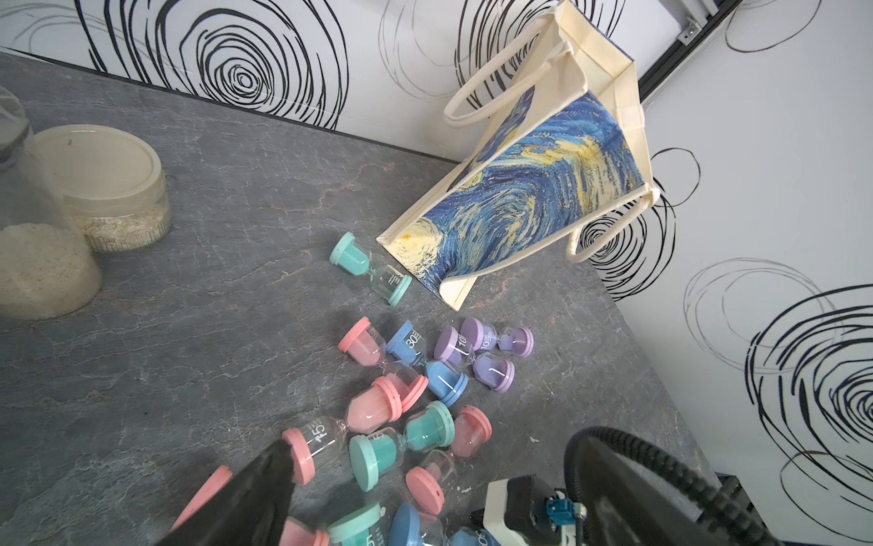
From the end effector fingertips to the canvas bag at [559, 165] it is 32.0 centimeters.
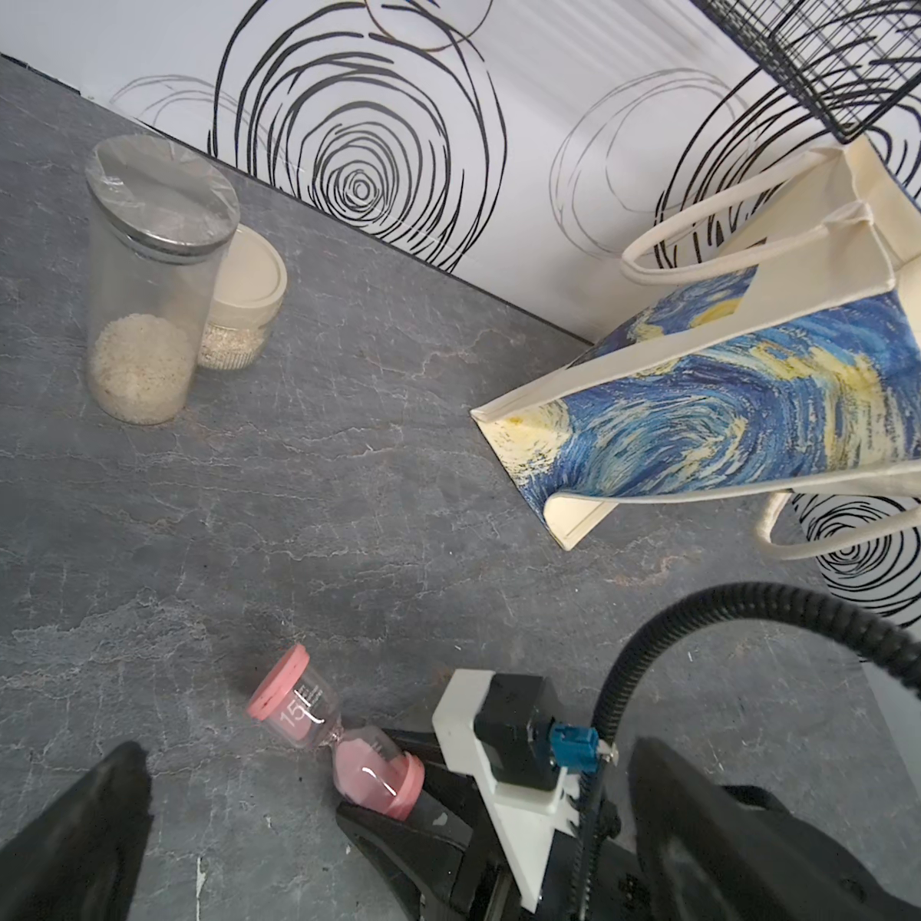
From the end effector fingertips to the canvas bag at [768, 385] it is 40.5 centimeters.
